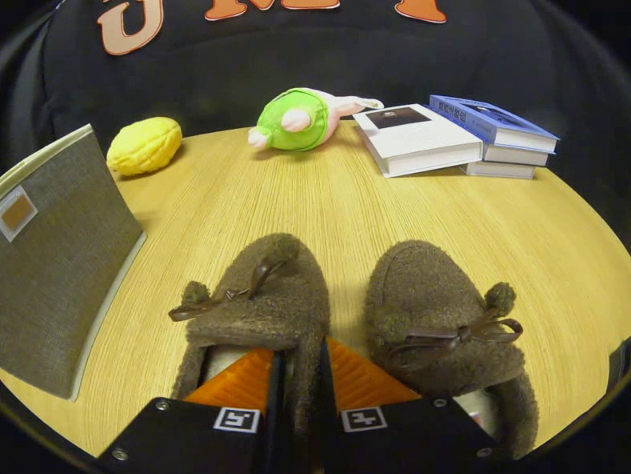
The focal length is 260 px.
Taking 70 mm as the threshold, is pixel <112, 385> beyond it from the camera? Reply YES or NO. YES.
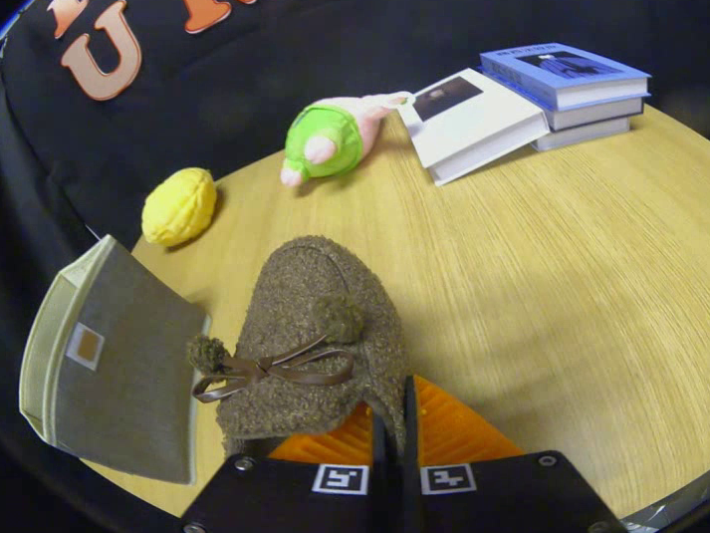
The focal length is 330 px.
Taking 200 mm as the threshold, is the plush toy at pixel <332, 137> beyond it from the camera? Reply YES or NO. YES.
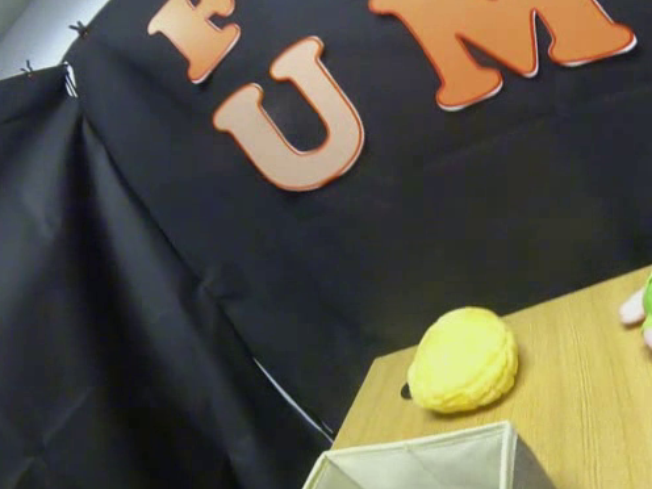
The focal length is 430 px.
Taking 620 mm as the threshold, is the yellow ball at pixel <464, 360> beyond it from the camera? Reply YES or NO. NO.
